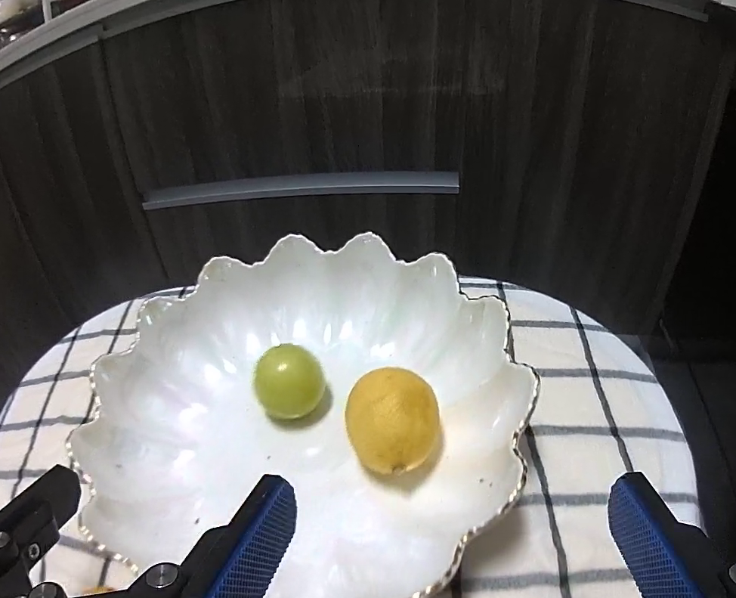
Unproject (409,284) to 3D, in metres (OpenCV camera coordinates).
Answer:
(0.031, -0.011, 0.344)

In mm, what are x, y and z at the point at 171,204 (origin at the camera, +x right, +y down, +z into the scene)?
(-373, -182, 814)

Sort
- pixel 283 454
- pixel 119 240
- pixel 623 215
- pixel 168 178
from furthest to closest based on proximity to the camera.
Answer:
pixel 119 240, pixel 168 178, pixel 623 215, pixel 283 454

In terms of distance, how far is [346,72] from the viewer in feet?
2.097

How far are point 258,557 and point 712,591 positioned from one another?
0.090 metres

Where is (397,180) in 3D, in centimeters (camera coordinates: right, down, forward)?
(4.4, -19.2, 73.9)

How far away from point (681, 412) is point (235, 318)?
2.433 feet

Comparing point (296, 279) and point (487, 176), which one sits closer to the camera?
point (296, 279)

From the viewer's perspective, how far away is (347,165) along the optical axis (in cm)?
73.9

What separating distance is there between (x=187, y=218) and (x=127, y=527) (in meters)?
0.702

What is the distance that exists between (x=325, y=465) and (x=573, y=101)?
614 millimetres

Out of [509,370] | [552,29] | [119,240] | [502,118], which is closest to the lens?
[509,370]

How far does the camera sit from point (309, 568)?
0.750 ft

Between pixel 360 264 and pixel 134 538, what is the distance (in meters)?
0.251

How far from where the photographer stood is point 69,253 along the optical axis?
0.919m

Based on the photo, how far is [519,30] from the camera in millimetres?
556

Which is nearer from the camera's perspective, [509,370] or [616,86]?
[509,370]

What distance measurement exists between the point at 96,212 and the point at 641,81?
1.014 metres

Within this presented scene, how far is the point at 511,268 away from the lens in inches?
32.11

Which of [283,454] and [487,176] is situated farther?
[487,176]

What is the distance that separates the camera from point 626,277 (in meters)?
0.783

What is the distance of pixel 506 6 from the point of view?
21.17 inches

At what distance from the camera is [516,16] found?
545 millimetres
